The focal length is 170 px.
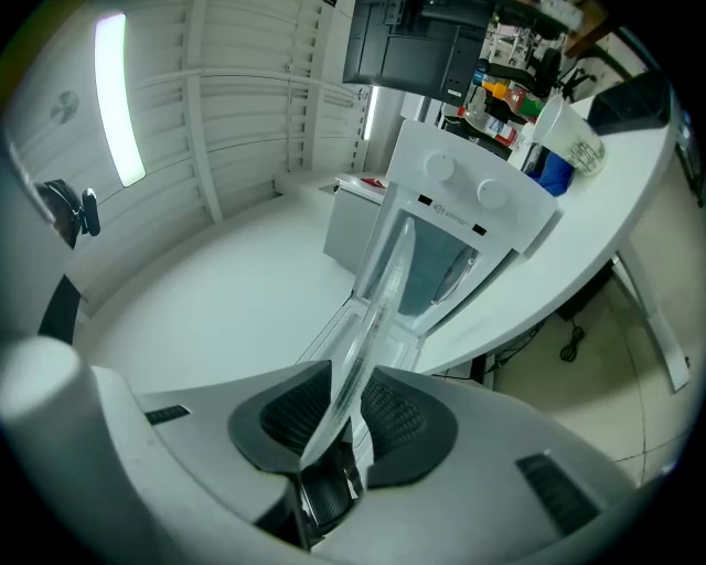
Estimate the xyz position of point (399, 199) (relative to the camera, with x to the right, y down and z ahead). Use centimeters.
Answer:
(8.8, -14.4, 28.0)

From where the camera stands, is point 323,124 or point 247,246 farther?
point 323,124

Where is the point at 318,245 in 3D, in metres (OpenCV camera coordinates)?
(-0.309, -0.310, 1.534)

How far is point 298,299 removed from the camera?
1.13 metres

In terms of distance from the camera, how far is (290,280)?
1.22 metres

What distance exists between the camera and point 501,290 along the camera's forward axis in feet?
0.76

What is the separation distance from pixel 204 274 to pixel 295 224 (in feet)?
3.33

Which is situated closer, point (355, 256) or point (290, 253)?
point (355, 256)

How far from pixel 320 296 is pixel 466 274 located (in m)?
0.99

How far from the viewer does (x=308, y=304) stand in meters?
1.12

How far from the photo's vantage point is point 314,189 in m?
1.87

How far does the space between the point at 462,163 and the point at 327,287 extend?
112.7 centimetres

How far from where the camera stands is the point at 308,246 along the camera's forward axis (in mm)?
1510

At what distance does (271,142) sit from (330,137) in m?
1.18

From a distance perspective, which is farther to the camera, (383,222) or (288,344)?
(288,344)

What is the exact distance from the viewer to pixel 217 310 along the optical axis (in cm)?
95.8

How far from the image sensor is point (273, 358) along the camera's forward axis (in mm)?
852

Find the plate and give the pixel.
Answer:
(375,309)
